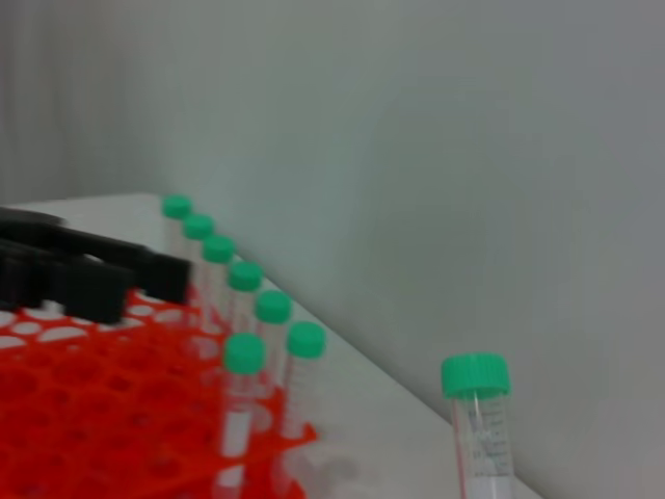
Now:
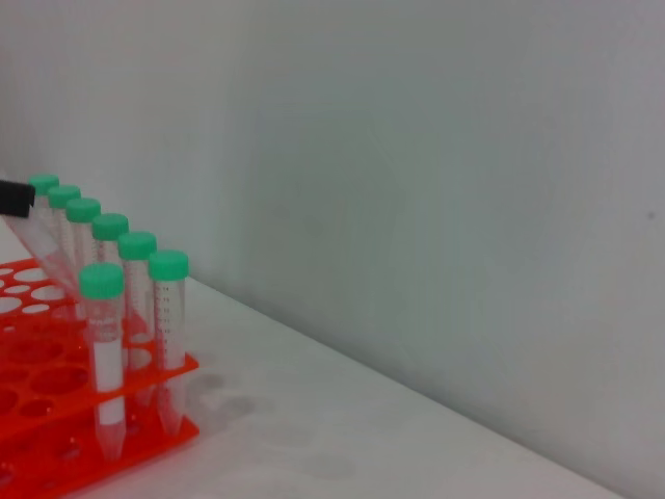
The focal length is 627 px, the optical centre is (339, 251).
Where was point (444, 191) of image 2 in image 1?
[594, 290]
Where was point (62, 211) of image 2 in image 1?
[194, 243]
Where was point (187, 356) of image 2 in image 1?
[307, 426]
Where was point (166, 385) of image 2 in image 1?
[283, 453]
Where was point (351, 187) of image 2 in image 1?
[486, 260]
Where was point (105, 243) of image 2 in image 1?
[237, 293]
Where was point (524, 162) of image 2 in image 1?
out of view
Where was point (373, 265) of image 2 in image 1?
[496, 342]
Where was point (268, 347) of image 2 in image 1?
[370, 400]
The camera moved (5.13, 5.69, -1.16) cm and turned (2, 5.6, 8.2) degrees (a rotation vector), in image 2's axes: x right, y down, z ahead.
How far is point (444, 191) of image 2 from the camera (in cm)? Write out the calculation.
In image 1: (594, 290)
Lens distortion: small
With the camera's turn undone = (594, 290) rotated by (-2, -5.6, -8.2) degrees = (530, 279)
Shift in y = 279 - 191 = 88 px
Pixels from centre = 279 - 251 = 28 px
Depth = (focal length × move down - pixels from centre × move ahead) / shift = (627 × 5.69 - 28 × (-1.16)) / 88 = (3567.63 - (-32.48)) / 88 = 3600.11 / 88 = 40.9 cm
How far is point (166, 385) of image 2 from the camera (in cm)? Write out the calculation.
In image 1: (283, 453)
Lens distortion: small
With the camera's turn undone = (283, 453) rotated by (-2, -5.6, -8.2) degrees = (252, 490)
Shift in y = 490 - 385 = 105 px
Pixels from centre = 490 - 251 = 239 px
Depth = (focal length × move down - pixels from centre × move ahead) / shift = (627 × 5.69 - 239 × (-1.16)) / 105 = (3567.63 - (-277.24)) / 105 = 3844.87 / 105 = 36.6 cm
